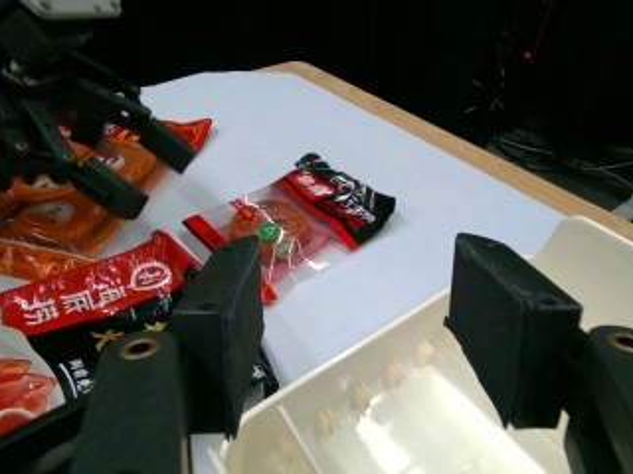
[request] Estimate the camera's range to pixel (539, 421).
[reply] 2.9 inches
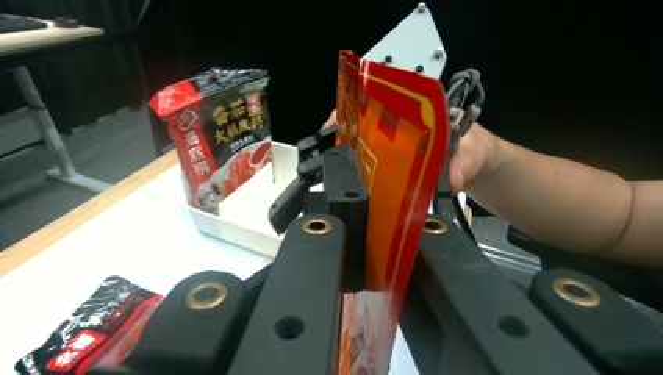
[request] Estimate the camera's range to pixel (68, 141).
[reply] 82.6 inches
